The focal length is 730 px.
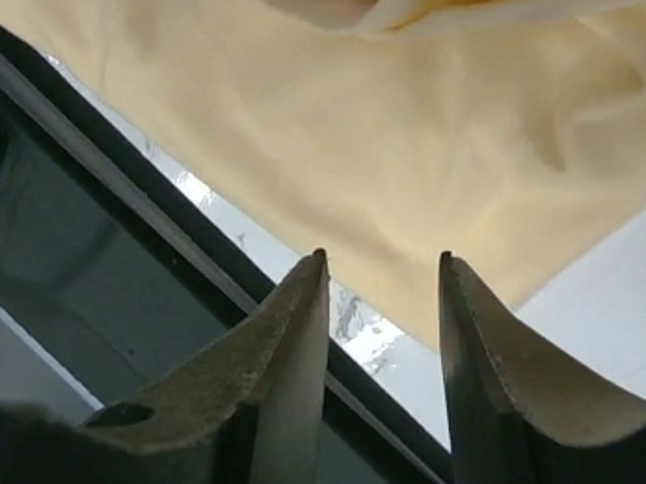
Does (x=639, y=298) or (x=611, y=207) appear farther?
(x=639, y=298)

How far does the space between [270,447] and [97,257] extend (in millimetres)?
274

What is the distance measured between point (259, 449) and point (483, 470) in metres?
0.025

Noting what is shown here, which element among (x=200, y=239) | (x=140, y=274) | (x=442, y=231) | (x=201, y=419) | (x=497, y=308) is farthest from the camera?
(x=140, y=274)

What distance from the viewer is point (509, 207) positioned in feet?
0.670

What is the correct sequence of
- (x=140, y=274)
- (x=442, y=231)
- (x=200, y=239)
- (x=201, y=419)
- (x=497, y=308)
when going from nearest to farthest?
(x=201, y=419)
(x=497, y=308)
(x=442, y=231)
(x=200, y=239)
(x=140, y=274)

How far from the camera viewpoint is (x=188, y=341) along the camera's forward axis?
33.7 centimetres

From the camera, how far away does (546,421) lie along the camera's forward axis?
7.0 centimetres

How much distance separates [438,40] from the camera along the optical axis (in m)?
0.191

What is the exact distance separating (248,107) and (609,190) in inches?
4.22

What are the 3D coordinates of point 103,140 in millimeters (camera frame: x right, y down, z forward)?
(-89, -42, 303)

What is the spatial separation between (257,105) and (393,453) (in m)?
0.175

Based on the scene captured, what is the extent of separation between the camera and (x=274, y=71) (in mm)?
211

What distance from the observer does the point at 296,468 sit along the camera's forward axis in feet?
0.334

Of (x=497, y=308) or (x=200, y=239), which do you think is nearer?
(x=497, y=308)

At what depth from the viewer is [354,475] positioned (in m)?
0.331

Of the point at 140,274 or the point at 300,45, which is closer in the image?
the point at 300,45

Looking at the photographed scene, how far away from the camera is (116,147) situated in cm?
30.2

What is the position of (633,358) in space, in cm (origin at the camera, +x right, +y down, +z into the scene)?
(10.1, 3.8, 23.1)

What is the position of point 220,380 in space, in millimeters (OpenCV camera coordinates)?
(-12, 16, 90)

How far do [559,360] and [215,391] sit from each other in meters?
0.043

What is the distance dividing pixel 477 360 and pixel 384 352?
0.637 feet

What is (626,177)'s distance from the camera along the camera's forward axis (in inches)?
7.13
